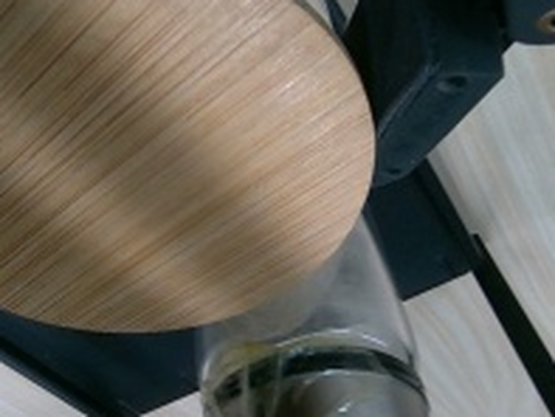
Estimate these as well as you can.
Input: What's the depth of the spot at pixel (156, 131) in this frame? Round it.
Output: 7cm
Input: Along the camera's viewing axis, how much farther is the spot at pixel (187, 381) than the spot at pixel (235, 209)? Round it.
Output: 34cm
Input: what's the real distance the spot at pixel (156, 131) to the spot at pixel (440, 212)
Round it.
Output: 29cm
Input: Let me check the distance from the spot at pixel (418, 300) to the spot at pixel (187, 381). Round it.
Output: 16cm
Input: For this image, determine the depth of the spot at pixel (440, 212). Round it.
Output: 34cm
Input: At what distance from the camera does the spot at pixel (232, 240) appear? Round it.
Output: 8cm
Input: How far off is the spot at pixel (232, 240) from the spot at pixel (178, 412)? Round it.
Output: 42cm
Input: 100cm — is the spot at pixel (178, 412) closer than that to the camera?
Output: yes
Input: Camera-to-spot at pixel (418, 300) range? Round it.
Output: 41cm
